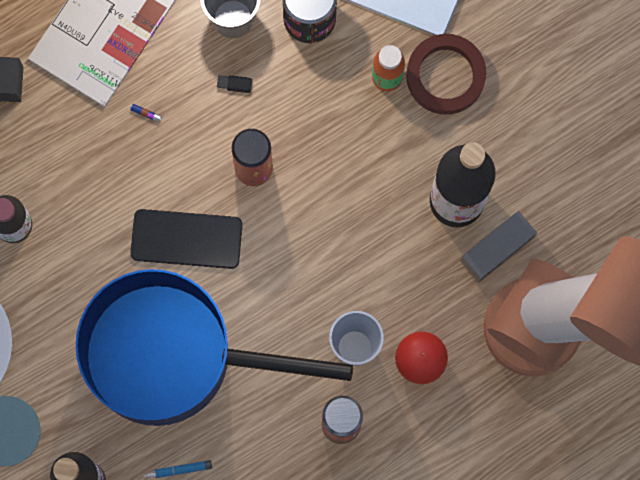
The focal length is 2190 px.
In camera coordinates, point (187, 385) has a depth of 9.8 ft.
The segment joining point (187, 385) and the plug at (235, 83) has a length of 1.4 ft.
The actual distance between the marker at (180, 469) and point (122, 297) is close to 0.8 ft.
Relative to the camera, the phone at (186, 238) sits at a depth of 9.9 ft.
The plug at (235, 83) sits 10.0 ft from the camera.
